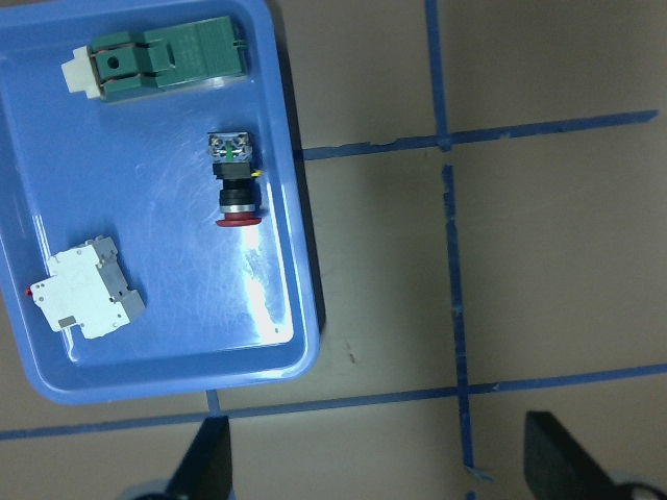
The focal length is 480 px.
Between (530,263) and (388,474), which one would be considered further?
(388,474)

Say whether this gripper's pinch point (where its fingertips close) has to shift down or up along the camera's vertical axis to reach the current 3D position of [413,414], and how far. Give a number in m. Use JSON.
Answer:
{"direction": "down", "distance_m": 0.100}

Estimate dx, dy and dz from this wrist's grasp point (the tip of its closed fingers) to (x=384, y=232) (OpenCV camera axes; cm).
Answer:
(3.0, -7.5, 27.1)

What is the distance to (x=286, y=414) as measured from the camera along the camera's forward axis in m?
0.47

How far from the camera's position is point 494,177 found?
0.42m

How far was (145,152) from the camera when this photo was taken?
1.365 feet

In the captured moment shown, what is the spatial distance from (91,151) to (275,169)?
162 millimetres

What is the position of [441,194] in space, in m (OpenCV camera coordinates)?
(0.092, -0.051, 0.424)

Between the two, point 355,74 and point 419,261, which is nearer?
point 355,74

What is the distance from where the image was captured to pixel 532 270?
439 mm

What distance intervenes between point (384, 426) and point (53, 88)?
1.392 ft

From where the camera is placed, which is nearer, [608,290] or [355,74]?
[355,74]

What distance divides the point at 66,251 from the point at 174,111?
0.15 m

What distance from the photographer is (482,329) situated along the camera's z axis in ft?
1.48

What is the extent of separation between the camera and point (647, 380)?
46.3cm

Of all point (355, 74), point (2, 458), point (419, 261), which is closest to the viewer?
point (355, 74)

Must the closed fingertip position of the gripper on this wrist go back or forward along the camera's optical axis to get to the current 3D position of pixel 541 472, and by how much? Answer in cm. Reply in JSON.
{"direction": "back", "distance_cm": 2.7}

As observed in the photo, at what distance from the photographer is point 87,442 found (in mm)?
474

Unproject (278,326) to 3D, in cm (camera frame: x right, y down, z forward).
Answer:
(-5.3, 6.9, 44.9)

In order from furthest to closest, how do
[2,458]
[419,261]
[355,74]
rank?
[2,458] > [419,261] > [355,74]

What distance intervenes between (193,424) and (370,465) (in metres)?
0.18

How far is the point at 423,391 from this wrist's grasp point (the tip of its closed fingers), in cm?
32.1

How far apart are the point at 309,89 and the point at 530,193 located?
0.698ft

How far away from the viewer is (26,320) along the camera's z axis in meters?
0.42

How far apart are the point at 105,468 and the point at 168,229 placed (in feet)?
0.83

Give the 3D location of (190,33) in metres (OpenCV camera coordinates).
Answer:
(-0.112, -0.167, 0.369)

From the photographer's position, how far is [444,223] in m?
0.43
